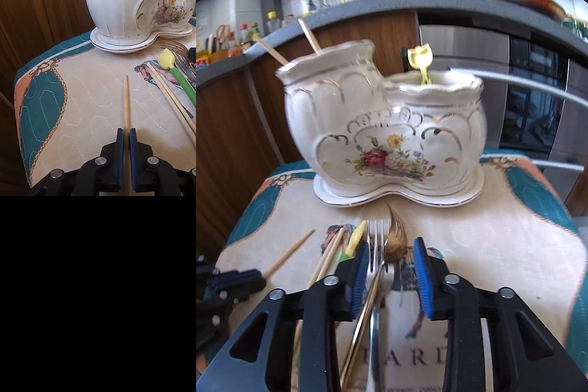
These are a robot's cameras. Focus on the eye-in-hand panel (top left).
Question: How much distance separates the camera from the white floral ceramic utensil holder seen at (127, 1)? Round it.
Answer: ~5 inches

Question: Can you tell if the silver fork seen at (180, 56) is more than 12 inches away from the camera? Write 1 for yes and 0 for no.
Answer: 0

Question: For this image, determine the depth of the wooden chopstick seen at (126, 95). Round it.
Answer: ~6 inches

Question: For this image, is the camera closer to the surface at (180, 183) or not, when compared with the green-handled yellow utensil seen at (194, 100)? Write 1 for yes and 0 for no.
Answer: 1

